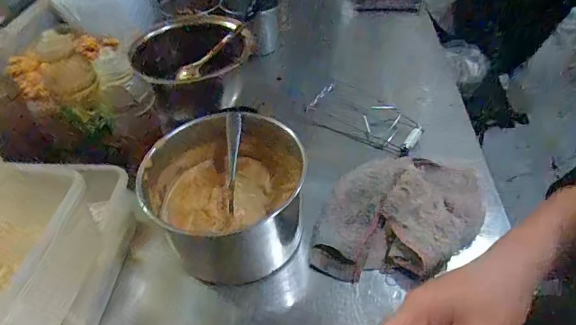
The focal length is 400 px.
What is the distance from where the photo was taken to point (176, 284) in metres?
0.477

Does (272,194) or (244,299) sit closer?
(244,299)

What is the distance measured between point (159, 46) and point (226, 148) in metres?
0.307

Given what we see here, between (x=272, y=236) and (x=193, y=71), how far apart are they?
12.43 inches

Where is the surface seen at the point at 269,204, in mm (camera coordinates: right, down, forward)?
(-25, 57, 539)

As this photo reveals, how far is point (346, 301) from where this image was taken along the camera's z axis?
1.539 feet

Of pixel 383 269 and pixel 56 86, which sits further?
pixel 56 86

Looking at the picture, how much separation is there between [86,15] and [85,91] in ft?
1.383

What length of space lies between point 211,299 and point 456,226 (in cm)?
31.0

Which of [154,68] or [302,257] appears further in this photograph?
[154,68]

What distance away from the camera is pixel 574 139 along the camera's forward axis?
709 millimetres

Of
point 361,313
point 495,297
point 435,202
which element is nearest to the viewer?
point 495,297

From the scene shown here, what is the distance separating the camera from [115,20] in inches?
31.61

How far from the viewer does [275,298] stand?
1.561ft

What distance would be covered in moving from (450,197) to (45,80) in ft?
1.843

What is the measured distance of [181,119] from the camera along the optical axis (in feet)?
2.258

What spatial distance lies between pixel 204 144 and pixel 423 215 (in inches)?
11.87

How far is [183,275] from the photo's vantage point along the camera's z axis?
1.591 ft

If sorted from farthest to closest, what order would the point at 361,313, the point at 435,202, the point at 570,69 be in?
the point at 570,69, the point at 435,202, the point at 361,313

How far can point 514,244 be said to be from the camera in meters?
0.276

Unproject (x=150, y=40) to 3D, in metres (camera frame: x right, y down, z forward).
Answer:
(-0.252, -0.223, 0.732)

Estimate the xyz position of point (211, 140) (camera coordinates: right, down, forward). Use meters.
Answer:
(-0.105, -0.030, 0.548)

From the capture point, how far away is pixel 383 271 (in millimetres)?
479
